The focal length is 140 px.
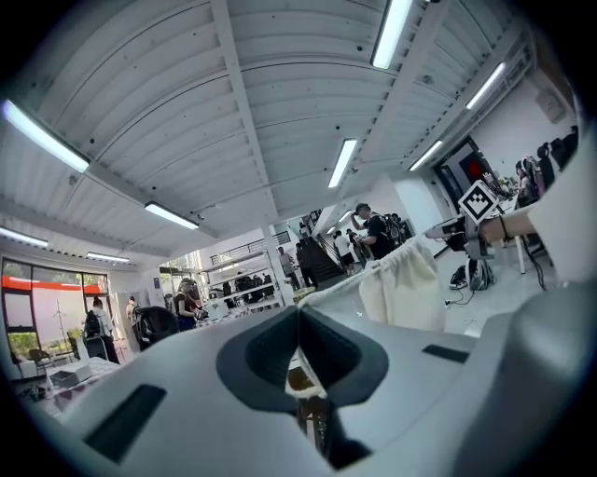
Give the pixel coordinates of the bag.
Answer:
(409, 285)

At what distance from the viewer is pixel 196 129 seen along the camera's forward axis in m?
1.165

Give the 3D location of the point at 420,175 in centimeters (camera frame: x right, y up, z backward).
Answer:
(411.0, 206.0, -358.5)

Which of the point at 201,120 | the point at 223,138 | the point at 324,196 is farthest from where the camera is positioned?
the point at 324,196

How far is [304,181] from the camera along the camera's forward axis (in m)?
3.032

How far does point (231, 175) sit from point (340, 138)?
6.404 feet

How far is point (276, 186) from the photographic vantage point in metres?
2.883

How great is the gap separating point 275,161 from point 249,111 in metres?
1.117

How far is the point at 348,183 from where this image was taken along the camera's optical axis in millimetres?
3479

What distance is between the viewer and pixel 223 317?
189.3cm

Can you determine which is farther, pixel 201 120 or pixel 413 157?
pixel 413 157

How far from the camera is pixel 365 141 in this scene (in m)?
2.268

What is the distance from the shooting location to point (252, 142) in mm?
1474

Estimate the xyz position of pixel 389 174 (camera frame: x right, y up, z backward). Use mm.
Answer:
(2642, 1792, -3413)

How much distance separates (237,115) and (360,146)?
7.605 ft

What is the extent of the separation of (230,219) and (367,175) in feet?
12.799

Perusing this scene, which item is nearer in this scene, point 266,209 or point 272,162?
point 272,162

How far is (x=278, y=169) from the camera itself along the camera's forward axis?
2.397m

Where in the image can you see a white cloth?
(329, 294)
